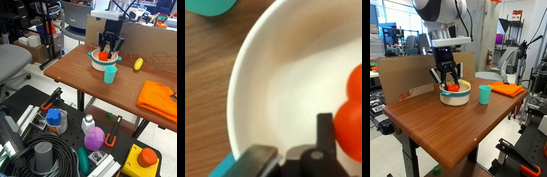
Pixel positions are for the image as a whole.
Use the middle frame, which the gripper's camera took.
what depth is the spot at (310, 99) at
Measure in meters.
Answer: ~0.219 m
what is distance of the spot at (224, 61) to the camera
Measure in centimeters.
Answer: ~23.5 cm
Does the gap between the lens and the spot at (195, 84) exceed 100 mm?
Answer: yes
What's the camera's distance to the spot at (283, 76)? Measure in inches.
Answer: ~8.5 in
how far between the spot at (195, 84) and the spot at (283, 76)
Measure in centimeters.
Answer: ~6.0 cm
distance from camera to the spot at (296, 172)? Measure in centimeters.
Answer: ~12.3 cm
